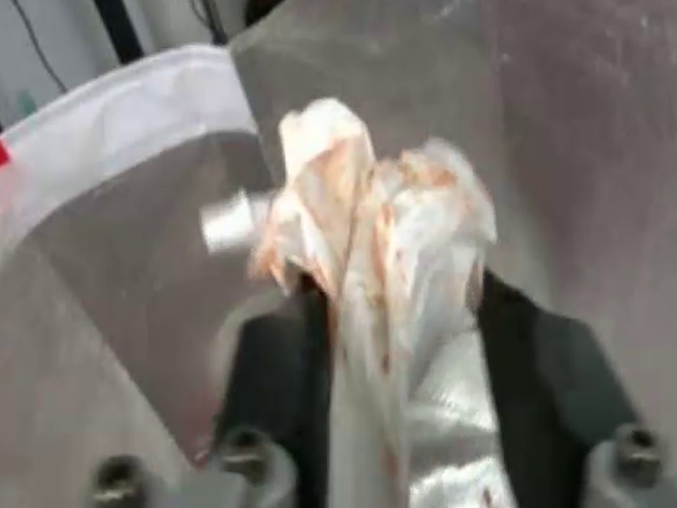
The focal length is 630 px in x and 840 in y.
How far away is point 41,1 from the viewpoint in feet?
3.62

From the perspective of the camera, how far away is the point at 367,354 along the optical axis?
0.12 m

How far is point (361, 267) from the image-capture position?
12.2 centimetres

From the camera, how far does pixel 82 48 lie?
3.963 ft

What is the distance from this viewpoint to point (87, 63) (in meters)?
1.22

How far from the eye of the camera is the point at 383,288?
121 mm

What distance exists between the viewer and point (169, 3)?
67.62 inches

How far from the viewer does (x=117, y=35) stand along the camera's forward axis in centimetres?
130.4
